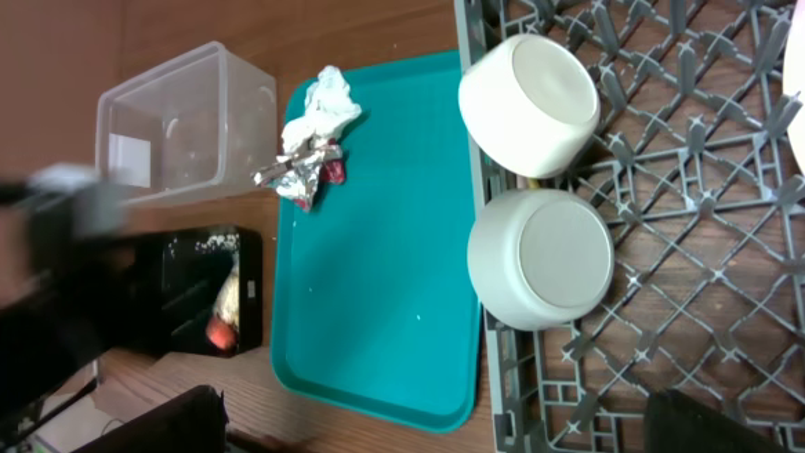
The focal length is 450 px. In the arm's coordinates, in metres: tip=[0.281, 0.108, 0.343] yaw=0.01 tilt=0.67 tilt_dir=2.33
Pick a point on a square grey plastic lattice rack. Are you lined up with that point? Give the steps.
Square grey plastic lattice rack: at (743, 297)
Where the gripper would land, going straight down: (619, 302)
Error right in the picture ≈ 0.092 m
Error up in the picture ≈ 0.008 m
Picture right, in the arm's axes = (cos(yaw), sin(yaw)) = (cos(0.01), sin(0.01)) = (1.000, 0.010)
Picture up, in the arm's axes = (-sin(yaw), cos(yaw)) = (-0.010, 1.000)
Move = error right × picture right + error up × picture up = 0.092 × (1.000, 0.010) + 0.008 × (-0.010, 1.000) = (0.092, 0.009) m
New position = tip + move = (0.281, 0.108) + (0.092, 0.009) = (0.373, 0.117) m
Distance to move = √(0.092² + 0.009²) = 0.092 m
Lined up (within 0.02 m)? 0.092 ≥ 0.02, so no
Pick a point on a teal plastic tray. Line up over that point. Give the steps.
Teal plastic tray: at (374, 315)
Where the gripper would land, going straight down: (619, 302)
Error right in the picture ≈ -0.274 m
Error up in the picture ≈ -0.029 m
Picture right, in the arm's axes = (cos(yaw), sin(yaw)) = (cos(0.01), sin(0.01)) = (1.000, 0.010)
Picture up, in the arm's axes = (-sin(yaw), cos(yaw)) = (-0.010, 1.000)
Move = error right × picture right + error up × picture up = -0.274 × (1.000, 0.010) + (-0.029) × (-0.010, 1.000) = (-0.274, -0.032) m
New position = tip + move = (0.281, 0.108) + (-0.274, -0.032) = (0.007, 0.076) m
Distance to move = √((-0.274)² + (-0.032)²) = 0.276 m
Lined up to begin with (within 0.02 m)? 0.276 ≥ 0.02, so no
